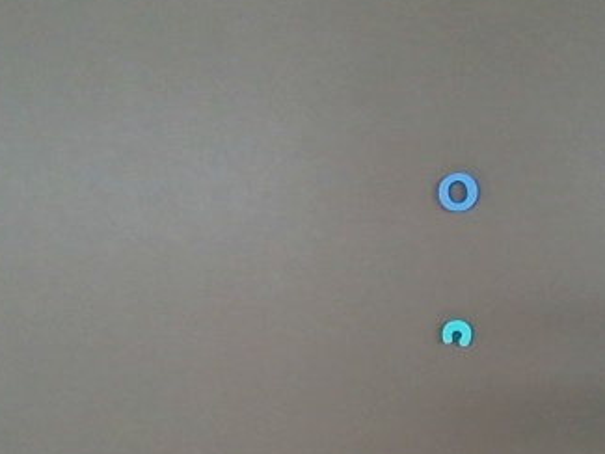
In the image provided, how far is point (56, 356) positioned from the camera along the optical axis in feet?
2.146

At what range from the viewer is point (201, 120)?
0.642m

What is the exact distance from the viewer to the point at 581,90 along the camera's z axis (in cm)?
60.7

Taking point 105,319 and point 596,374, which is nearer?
point 596,374

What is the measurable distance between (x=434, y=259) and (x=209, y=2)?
0.290 metres

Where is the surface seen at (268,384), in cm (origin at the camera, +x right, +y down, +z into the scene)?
(-2.9, 14.0, 63.3)

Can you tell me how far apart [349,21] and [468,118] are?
129mm

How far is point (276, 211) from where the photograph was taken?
63.4cm

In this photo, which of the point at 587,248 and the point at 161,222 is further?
the point at 161,222

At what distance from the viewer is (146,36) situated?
64.8 cm

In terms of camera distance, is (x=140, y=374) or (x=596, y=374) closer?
(x=596, y=374)

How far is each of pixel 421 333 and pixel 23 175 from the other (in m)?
0.373

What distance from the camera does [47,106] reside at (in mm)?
656

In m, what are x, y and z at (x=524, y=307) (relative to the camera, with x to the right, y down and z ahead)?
(0.192, 0.070, 0.609)

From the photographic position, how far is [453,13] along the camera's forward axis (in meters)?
0.619

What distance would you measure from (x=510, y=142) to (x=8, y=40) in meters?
0.439

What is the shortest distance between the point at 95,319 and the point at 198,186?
14.9 centimetres

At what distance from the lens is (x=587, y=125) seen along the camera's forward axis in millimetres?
606

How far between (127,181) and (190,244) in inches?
3.03

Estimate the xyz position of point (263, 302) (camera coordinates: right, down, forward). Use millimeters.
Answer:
(-33, 67, 634)

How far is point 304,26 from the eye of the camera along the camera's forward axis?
2.077ft
